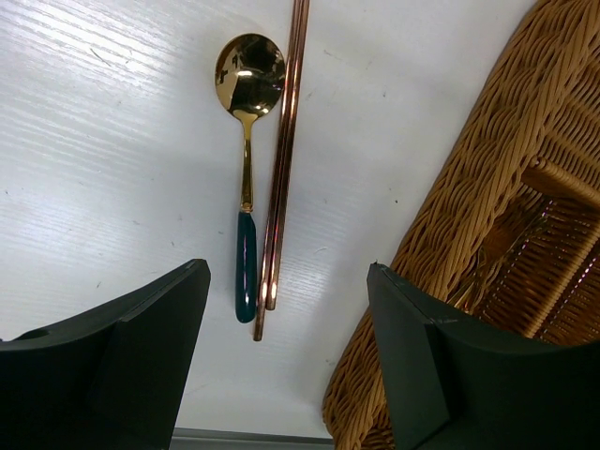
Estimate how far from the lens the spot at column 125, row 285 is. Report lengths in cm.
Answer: 23.6 cm
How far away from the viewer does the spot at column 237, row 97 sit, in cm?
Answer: 19.3 cm
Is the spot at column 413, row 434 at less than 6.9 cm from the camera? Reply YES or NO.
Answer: NO
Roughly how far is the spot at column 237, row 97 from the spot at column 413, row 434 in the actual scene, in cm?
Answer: 16.9 cm
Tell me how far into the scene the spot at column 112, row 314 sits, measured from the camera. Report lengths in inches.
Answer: 3.5 in
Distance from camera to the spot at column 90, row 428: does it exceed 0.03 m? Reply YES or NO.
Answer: YES
